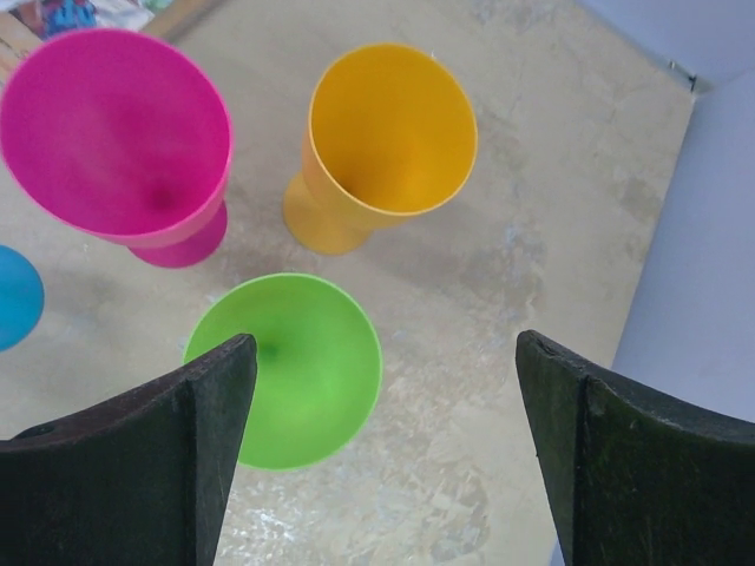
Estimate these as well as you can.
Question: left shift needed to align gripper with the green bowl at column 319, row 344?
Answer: yep

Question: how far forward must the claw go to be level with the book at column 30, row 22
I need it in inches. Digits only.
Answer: 10

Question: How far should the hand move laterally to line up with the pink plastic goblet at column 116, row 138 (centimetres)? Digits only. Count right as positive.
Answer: -13

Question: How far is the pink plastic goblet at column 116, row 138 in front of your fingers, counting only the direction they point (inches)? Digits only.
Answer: 5

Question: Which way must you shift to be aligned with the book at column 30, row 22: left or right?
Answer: left

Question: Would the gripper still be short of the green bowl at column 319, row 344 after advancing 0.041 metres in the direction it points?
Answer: yep

